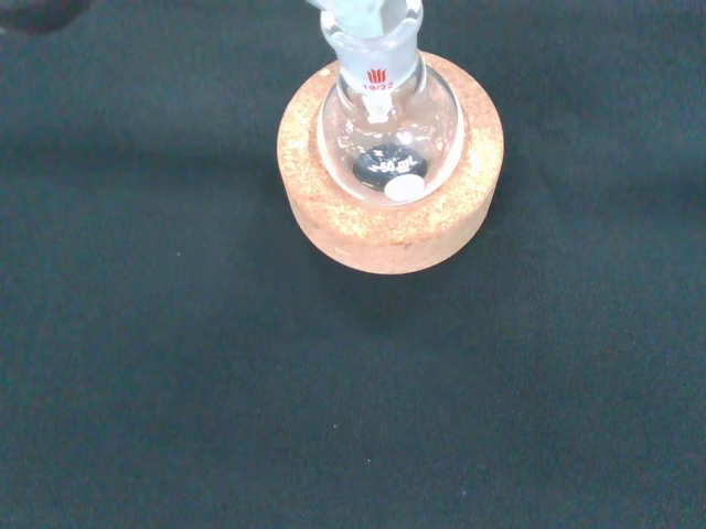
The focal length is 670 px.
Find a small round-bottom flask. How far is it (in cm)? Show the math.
Location: (391, 118)
Endpoints: (320, 114), (455, 95)
Span in the image = sqrt((455 - 320)^2 + (114 - 95)^2) = 136 px
Real span: about 4.5 cm
Depth = focal length * real span / span in the image = 670 * 4.5 / 136 = 22.2 cm
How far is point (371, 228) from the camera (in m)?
0.222
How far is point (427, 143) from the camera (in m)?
0.219
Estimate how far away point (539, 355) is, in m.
0.233
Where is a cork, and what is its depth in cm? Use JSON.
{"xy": [405, 239], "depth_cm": 22.1}
